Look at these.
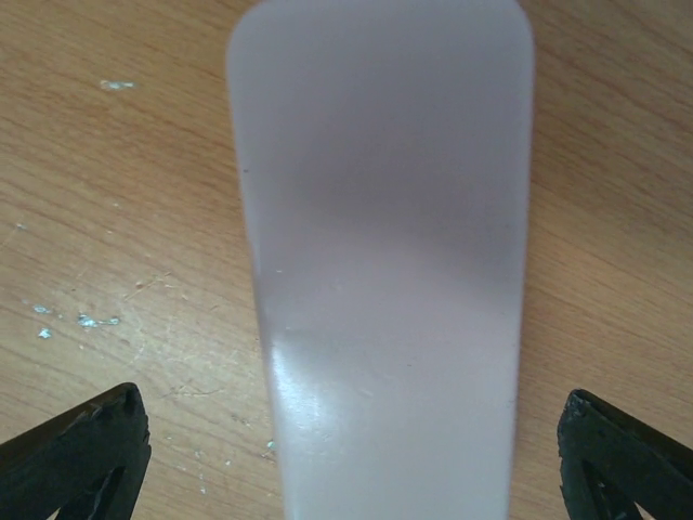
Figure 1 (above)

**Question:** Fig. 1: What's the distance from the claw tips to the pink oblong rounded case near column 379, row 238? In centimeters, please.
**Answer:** 4

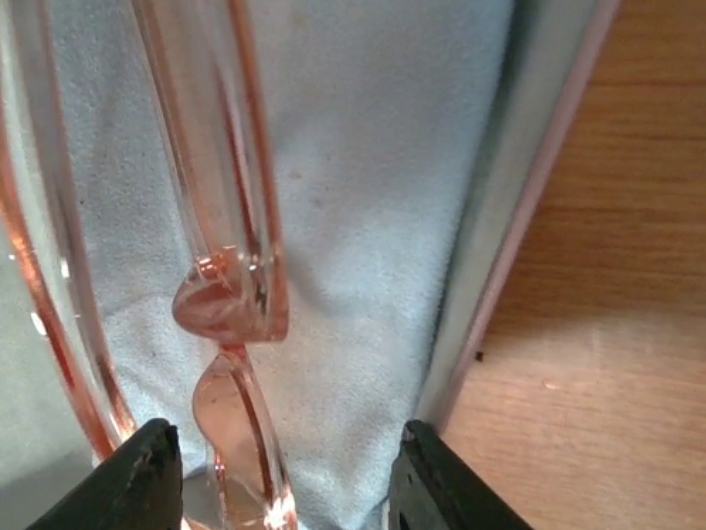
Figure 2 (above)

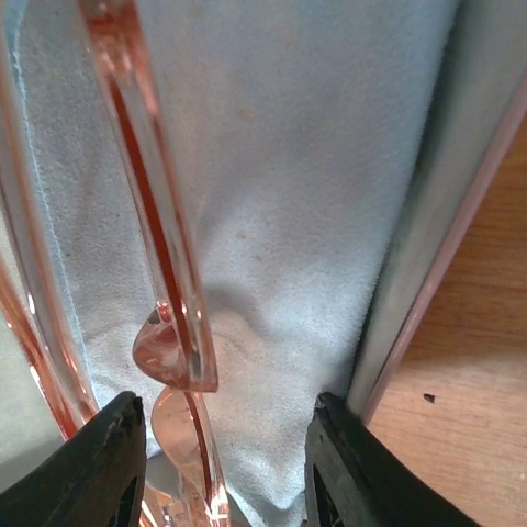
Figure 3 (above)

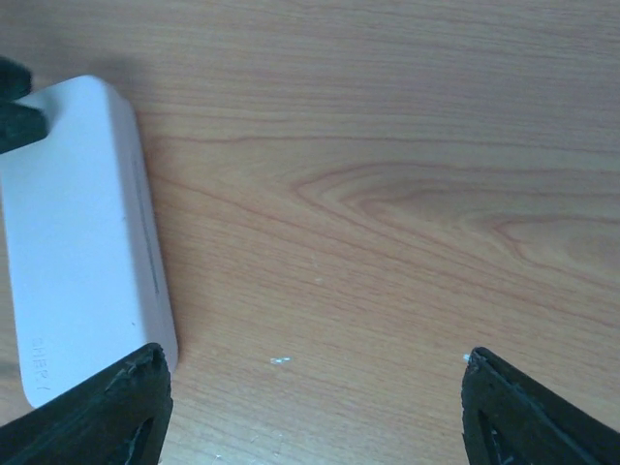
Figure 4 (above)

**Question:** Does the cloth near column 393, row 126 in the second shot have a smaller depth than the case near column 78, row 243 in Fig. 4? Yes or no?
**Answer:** yes

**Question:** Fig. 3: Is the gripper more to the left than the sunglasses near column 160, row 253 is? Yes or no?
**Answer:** no

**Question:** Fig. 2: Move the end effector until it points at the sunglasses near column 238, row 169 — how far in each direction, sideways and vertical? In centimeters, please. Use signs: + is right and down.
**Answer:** -1, -4

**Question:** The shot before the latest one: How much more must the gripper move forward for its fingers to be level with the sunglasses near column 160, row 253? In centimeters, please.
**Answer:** 1

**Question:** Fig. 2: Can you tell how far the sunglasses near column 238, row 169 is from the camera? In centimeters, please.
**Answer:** 9

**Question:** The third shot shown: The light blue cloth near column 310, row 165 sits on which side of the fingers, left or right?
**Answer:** right

